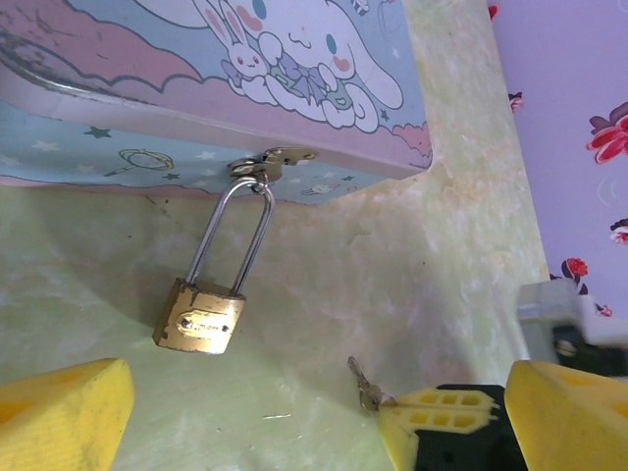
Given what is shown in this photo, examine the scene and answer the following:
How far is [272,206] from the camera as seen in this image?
16.0 centimetres

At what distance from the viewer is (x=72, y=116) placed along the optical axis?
0.088 m

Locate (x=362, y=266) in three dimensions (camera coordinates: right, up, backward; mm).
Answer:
(32, -20, -253)

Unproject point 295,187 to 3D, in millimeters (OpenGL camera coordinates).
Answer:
(-9, 23, -187)

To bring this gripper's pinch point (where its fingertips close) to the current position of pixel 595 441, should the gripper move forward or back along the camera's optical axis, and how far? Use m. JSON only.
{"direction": "back", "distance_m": 0.029}

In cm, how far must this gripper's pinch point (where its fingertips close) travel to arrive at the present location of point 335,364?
13.0

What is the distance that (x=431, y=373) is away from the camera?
0.929ft

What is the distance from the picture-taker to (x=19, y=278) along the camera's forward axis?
12.6 centimetres

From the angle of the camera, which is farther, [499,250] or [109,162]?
[499,250]

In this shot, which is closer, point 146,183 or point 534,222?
point 146,183

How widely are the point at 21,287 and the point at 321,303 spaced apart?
0.459 ft

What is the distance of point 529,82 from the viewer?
63.8cm

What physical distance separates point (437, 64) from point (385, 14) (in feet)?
0.876

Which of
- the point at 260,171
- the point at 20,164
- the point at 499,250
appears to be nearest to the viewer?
the point at 20,164

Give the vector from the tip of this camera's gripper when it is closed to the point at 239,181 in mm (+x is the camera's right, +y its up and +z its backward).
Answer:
(-29, 50, -52)

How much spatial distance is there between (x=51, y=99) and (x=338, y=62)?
103mm

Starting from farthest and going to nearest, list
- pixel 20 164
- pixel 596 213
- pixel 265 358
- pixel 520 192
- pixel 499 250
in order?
pixel 596 213, pixel 520 192, pixel 499 250, pixel 265 358, pixel 20 164

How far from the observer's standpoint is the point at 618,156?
550 millimetres

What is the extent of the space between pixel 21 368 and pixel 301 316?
4.82 inches

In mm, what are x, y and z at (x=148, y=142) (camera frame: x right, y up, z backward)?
(-48, 27, -112)

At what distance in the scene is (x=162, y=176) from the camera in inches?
5.63

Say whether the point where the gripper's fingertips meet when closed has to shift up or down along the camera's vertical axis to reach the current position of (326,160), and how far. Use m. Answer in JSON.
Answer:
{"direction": "up", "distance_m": 0.059}

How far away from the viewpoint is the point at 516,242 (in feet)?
1.565

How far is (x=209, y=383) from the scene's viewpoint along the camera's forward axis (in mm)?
164

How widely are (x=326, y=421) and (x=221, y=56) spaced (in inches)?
7.09

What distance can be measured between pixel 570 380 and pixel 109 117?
11.8 centimetres

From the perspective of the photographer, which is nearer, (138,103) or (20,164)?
(138,103)
